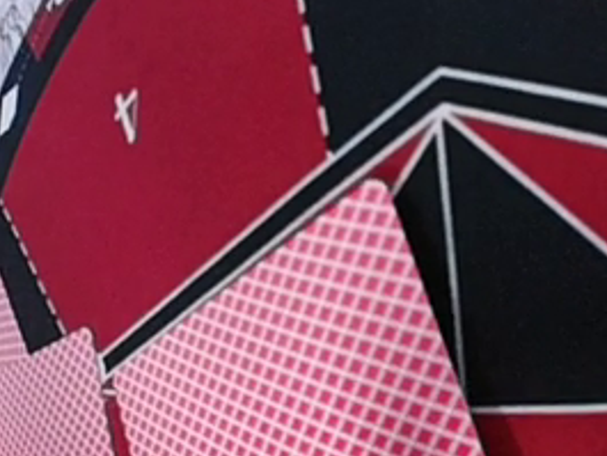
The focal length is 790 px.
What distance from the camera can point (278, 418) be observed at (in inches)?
5.24

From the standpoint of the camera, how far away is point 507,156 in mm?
104

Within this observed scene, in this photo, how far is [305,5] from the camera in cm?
13.3

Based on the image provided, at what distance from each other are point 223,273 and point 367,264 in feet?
0.12

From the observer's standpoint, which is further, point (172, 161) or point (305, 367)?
point (172, 161)

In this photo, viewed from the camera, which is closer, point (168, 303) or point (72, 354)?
point (168, 303)

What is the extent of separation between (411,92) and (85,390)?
0.11 meters

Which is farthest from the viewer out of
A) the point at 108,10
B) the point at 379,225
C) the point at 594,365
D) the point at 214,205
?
the point at 108,10

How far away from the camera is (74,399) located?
0.18 m

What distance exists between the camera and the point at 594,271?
0.09 meters

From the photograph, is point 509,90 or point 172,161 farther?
point 172,161

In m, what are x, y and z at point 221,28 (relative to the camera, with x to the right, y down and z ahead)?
(-0.016, -0.038, 0.150)

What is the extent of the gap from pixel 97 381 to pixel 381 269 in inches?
3.46

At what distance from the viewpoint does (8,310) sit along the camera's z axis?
8.43 inches

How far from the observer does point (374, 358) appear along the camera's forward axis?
11.8 centimetres

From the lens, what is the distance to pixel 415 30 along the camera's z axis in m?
0.12

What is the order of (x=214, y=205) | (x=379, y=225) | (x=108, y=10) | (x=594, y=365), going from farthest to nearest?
(x=108, y=10) → (x=214, y=205) → (x=379, y=225) → (x=594, y=365)

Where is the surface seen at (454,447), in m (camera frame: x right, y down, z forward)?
(0.021, 0.031, 0.107)

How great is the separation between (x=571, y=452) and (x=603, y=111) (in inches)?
1.73

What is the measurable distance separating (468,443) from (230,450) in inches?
2.06

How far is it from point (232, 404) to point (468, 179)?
0.206ft

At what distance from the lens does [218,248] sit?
0.15m

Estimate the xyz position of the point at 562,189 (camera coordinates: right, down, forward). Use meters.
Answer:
(0.033, -0.005, 0.097)
